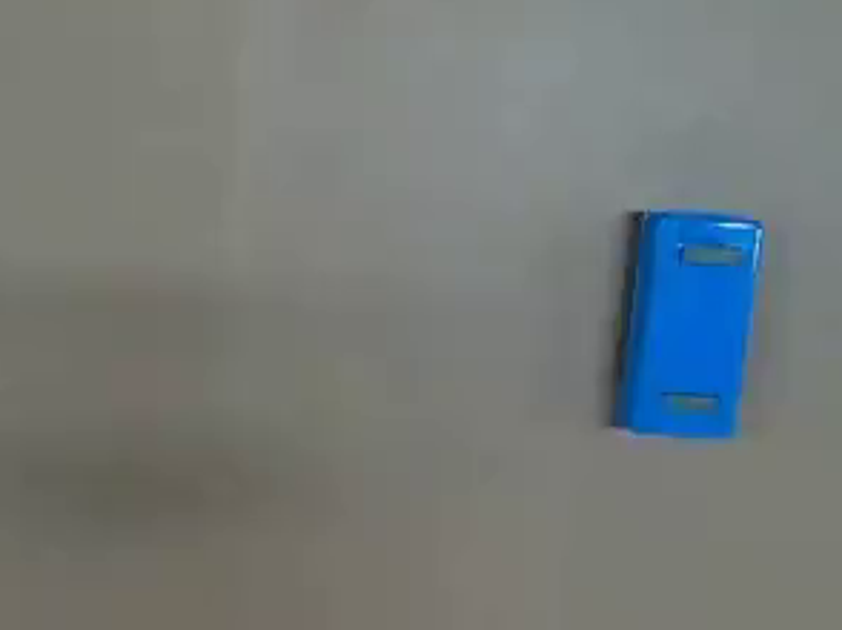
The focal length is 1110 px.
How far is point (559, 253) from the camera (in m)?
0.562
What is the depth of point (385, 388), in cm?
57.6
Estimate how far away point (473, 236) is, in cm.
56.3
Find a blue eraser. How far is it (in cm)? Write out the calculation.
Position in the image: (700, 259)
Edge pixels: (674, 437), (703, 213)
Apparent span = √((703 - 674)² + (437 - 213)²) = 226 px
Physical span ≈ 10.9 cm
Distance from the camera = focal length · physical span / apparent span = 1110 · 10.9 / 226 = 53.5 cm
